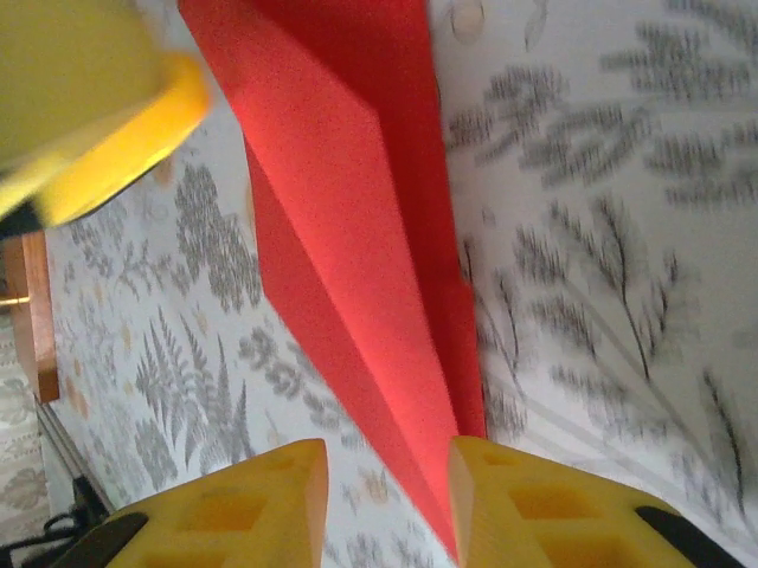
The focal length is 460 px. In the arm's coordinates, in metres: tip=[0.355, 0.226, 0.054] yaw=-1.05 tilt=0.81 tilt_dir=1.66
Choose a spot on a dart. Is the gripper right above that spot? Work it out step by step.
Dart: pixel (357, 201)
Going straight down, the gripper lands at: (495, 399)
Gap right in the image ≈ -0.039 m
Gap up in the image ≈ 0.054 m
Image right, in the arm's axes = (cos(yaw), sin(yaw)) = (cos(-1.05), sin(-1.05)) = (0.498, -0.867)
Image up, in the arm's axes = (-sin(yaw), cos(yaw)) = (0.867, 0.498)
Move = gap right × image right + gap up × image up = -0.039 × (0.498, -0.867) + 0.054 × (0.867, 0.498) = (0.027, 0.061) m
Target = tip + move = (0.355, 0.226) + (0.027, 0.061) = (0.382, 0.287) m
Length of the move = √(0.027² + 0.061²) = 0.067 m
Lined up (within 0.02 m)? 0.067 ≥ 0.02, so no
